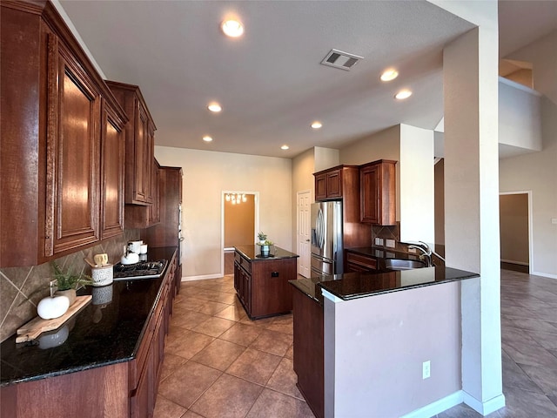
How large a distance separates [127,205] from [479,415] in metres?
3.41

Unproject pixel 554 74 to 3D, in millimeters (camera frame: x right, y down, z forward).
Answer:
(5448, -2651, 4551)

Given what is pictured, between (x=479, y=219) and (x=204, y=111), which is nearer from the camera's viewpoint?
(x=479, y=219)

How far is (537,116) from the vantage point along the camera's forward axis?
15.7ft

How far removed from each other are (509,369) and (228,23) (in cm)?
390

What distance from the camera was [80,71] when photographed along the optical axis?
1101mm

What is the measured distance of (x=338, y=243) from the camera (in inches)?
162

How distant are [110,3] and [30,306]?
74.3 inches

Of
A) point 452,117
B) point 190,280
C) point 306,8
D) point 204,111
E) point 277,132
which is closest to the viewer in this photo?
point 306,8

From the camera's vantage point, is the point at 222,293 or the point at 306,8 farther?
the point at 222,293

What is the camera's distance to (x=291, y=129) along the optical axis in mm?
3930

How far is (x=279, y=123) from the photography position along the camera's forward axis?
12.0 ft

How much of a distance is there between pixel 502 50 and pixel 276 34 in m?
5.46

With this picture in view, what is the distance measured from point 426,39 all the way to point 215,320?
384 cm

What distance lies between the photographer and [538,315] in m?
3.31

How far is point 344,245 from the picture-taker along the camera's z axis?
413 centimetres

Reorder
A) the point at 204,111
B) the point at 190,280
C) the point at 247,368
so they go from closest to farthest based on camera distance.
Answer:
the point at 247,368
the point at 204,111
the point at 190,280

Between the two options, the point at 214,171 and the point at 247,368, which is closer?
the point at 247,368

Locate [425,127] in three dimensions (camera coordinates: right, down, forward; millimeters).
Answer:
(2432, -1350, 3828)

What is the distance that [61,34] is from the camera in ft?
3.05

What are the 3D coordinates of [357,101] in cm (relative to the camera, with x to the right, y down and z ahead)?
(100, -136, 292)

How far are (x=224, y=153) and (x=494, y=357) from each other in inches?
209

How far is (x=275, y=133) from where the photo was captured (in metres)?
4.15
